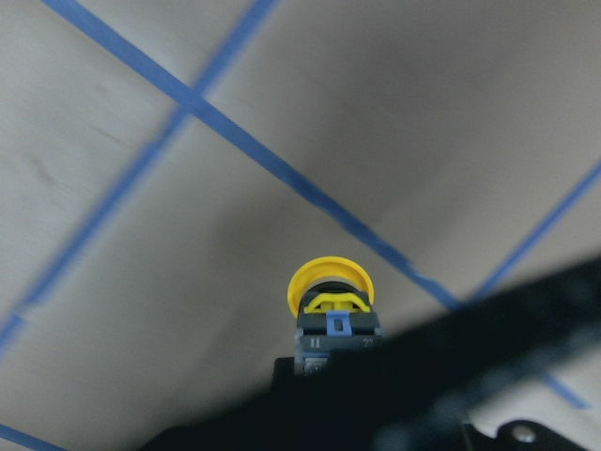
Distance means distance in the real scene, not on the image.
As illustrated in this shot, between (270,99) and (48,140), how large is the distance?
0.388ft

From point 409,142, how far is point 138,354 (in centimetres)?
21.4

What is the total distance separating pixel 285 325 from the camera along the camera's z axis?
0.945ft

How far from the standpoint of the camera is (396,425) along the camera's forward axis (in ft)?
0.354

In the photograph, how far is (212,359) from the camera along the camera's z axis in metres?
0.286

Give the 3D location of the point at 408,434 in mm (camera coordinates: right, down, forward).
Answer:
(26, 50, 105)

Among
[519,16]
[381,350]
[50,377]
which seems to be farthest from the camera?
[50,377]

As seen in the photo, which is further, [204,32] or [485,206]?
[485,206]

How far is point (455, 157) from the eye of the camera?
10.55 inches

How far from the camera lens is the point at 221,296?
0.272 metres

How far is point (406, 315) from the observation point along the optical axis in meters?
0.301

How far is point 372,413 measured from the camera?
111 millimetres

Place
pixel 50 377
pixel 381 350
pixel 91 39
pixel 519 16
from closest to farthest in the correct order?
pixel 381 350 → pixel 91 39 → pixel 519 16 → pixel 50 377

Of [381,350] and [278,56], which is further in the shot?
[278,56]

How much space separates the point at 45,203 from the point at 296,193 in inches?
5.42

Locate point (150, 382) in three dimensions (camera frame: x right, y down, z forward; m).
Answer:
(-0.099, 0.101, 0.284)

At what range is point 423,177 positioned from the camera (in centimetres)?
26.9

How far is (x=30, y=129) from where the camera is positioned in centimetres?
22.3

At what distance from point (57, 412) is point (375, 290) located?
8.66 inches

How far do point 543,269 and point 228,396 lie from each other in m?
0.238

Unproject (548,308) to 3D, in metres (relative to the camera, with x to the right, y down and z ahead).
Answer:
(0.084, 0.028, 0.149)

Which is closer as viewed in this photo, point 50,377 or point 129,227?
point 129,227

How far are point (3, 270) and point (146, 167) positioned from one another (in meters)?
0.100
